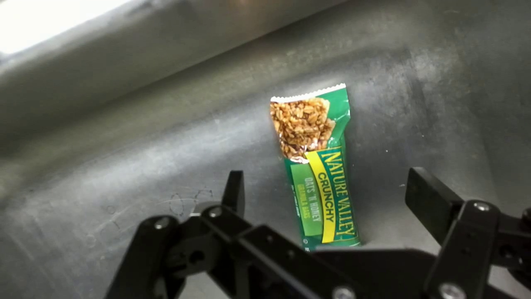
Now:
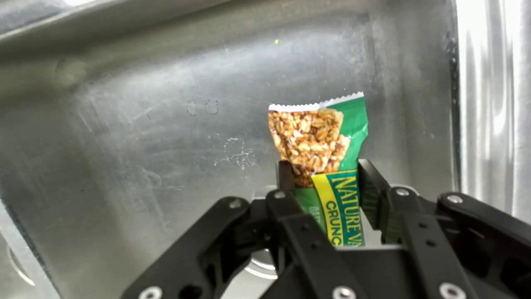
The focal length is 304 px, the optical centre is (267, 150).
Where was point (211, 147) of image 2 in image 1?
hidden
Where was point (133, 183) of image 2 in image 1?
out of view
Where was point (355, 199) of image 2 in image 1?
moved
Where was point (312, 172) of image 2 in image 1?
moved
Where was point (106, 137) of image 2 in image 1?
[57, 263]
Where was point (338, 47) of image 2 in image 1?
[370, 96]
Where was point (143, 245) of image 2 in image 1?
out of view
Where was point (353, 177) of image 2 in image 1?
moved
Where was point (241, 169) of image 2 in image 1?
hidden
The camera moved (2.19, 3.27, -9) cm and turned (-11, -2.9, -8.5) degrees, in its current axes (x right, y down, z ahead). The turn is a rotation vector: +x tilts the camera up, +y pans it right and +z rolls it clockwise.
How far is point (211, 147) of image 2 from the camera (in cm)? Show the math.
Same point in image 1: hidden, so can't triangulate
Depth by eye: about 35.3 cm
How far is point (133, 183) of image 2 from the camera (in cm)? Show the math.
Same point in image 1: out of view, so can't triangulate
Depth by eye: about 38.7 cm
